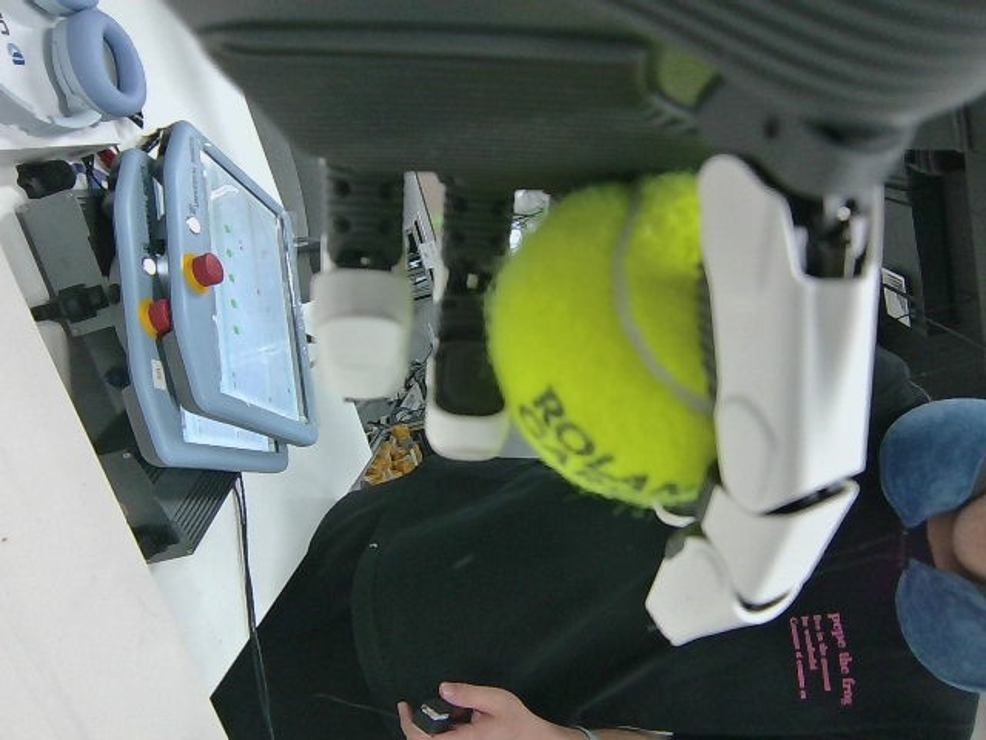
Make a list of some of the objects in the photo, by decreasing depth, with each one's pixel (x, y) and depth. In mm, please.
1. black t-shirt: [499, 572], 839 mm
2. blue headphones: [96, 65], 571 mm

